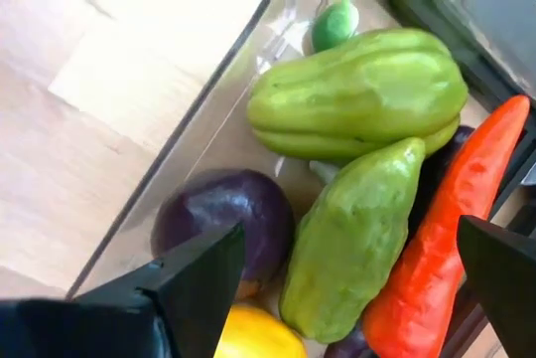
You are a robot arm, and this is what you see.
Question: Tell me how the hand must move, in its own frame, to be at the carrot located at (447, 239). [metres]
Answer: right by 0.051, down by 0.023, forward by 0.035

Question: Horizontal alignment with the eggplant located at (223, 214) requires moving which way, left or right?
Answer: left

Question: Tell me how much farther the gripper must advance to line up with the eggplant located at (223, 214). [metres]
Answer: 0.033

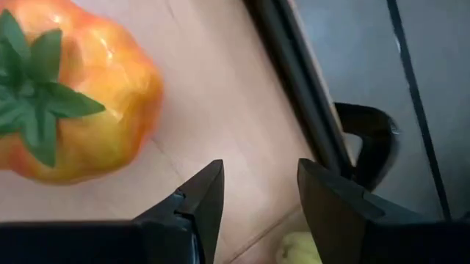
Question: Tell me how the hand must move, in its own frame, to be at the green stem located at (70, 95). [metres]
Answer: left by 0.065, up by 0.039, back by 0.017

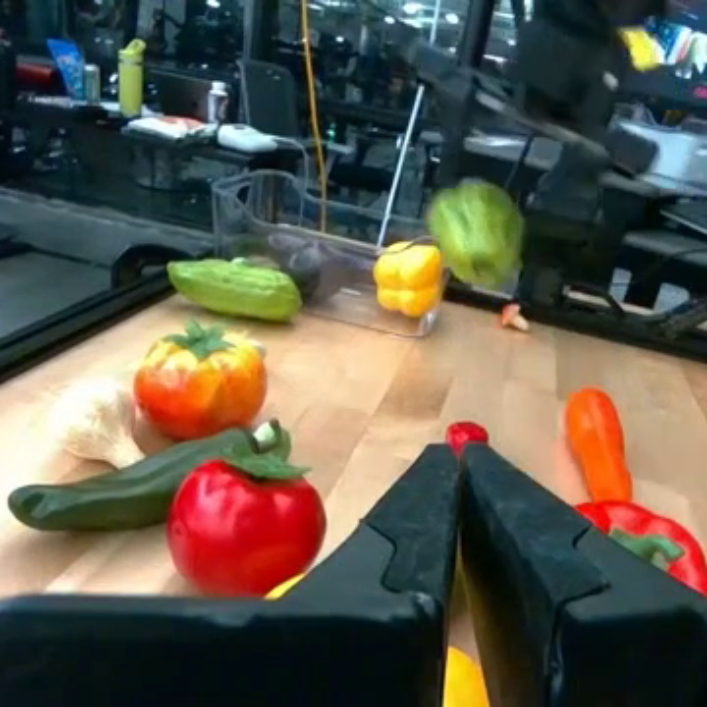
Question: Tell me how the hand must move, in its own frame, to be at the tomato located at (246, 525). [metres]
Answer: left by 0.078, down by 0.108, forward by 0.140

